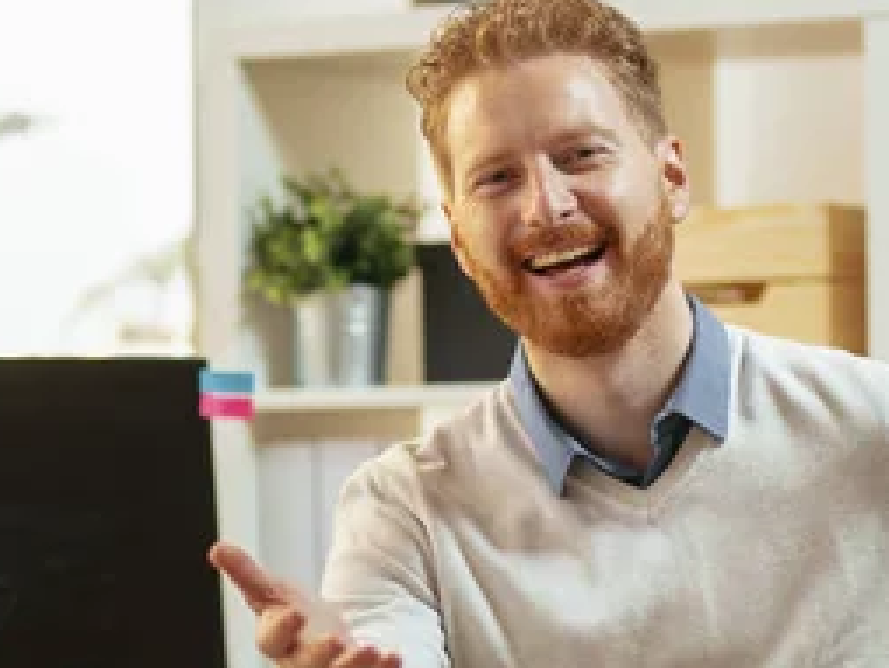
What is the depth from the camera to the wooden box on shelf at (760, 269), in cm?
373.4
